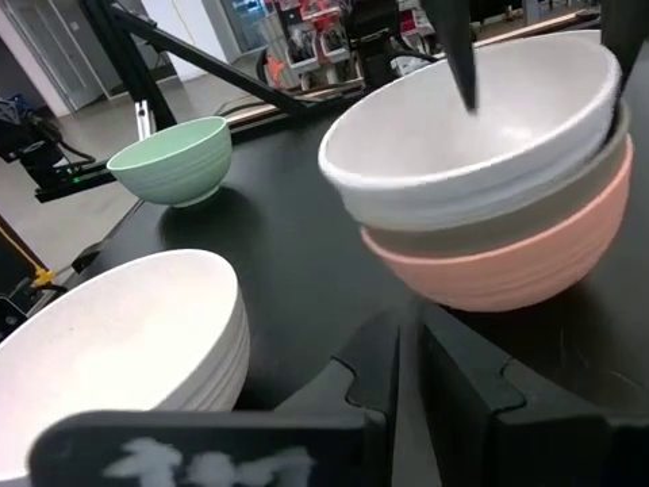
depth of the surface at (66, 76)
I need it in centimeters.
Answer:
Somewhere near 526.0 centimeters.
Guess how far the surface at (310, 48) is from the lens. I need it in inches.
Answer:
About 92.7 inches.
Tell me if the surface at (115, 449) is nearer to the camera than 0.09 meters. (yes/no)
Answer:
Yes
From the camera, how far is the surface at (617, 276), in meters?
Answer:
Maybe 0.248 meters.
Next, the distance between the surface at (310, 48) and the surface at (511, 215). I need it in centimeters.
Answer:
Approximately 241.7 centimeters.
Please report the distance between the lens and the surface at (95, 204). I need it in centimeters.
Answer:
Depth: 323.0 centimeters.
